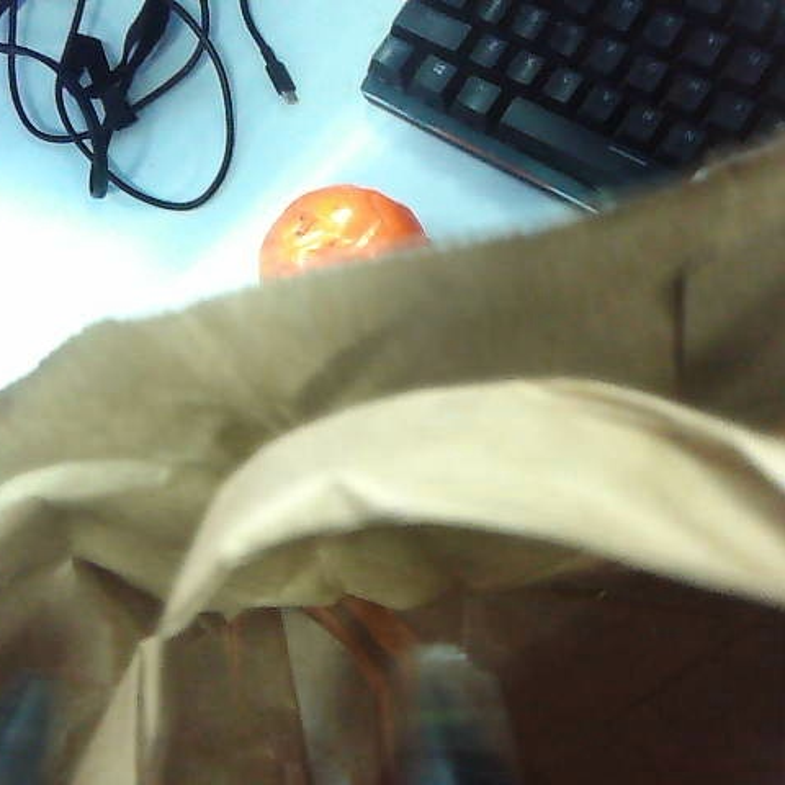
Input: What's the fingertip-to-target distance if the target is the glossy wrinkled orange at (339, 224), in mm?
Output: 248 millimeters
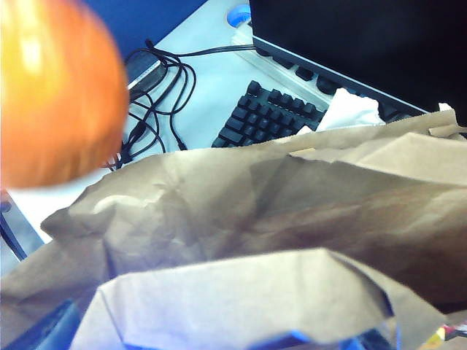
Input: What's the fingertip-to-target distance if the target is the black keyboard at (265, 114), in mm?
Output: 432 millimeters
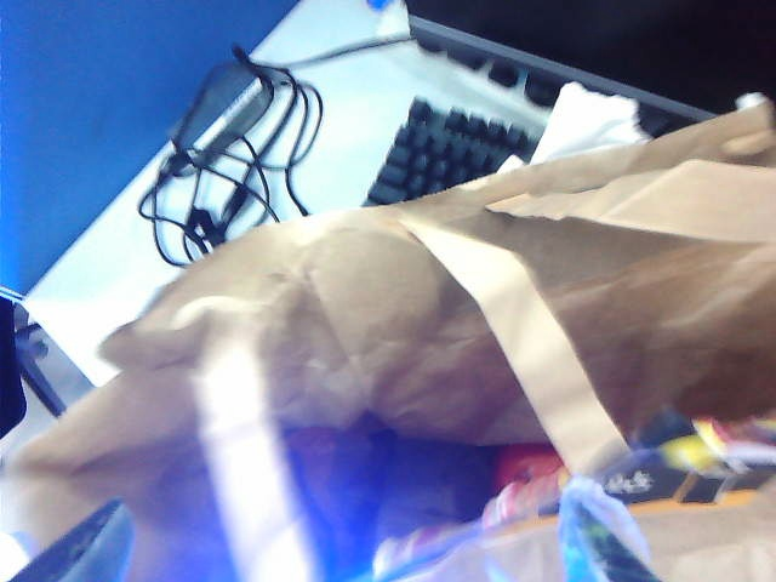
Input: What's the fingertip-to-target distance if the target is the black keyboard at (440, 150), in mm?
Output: 437 millimeters
